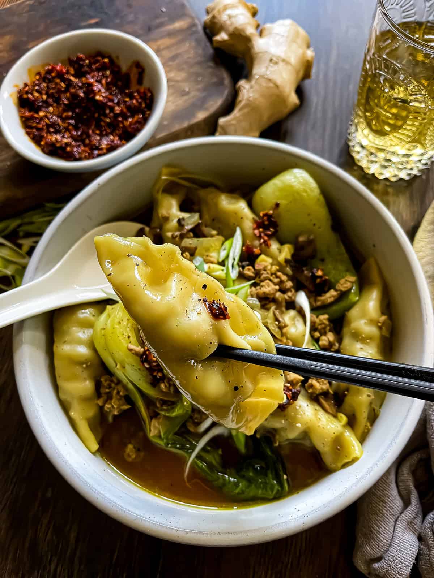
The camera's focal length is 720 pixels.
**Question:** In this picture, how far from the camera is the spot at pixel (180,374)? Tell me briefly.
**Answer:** Looks like 25.9 cm.

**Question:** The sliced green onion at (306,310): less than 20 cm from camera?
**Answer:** no

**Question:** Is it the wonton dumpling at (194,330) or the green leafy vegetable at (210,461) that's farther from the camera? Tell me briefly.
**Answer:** The green leafy vegetable, by depth.

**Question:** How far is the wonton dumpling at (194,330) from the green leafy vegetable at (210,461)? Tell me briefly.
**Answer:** That's roughly 9.0 cm.

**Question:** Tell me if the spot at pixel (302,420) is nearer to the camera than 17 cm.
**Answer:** no

